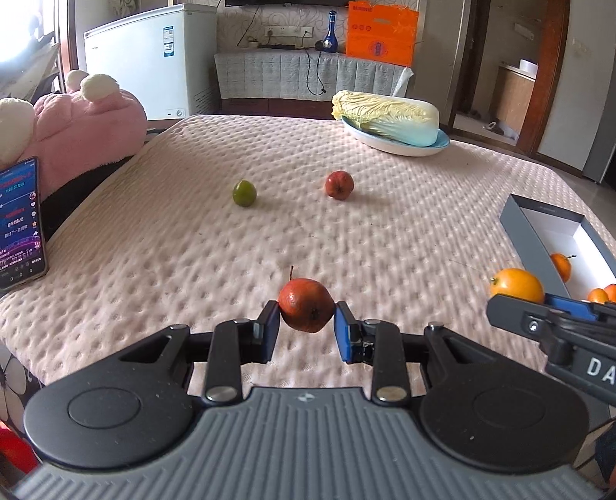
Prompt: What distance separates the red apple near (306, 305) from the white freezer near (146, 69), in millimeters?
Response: 1891

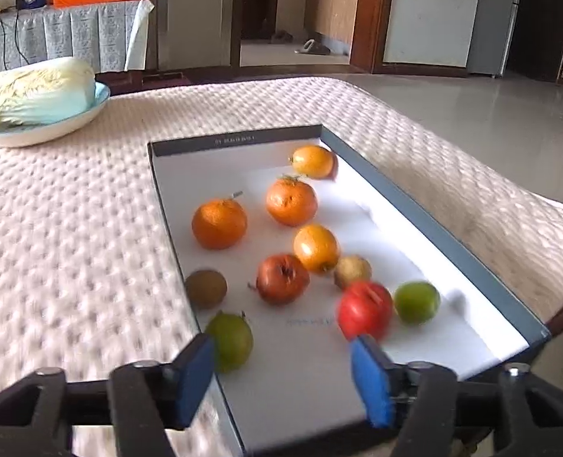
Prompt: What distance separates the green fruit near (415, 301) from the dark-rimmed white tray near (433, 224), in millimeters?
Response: 64

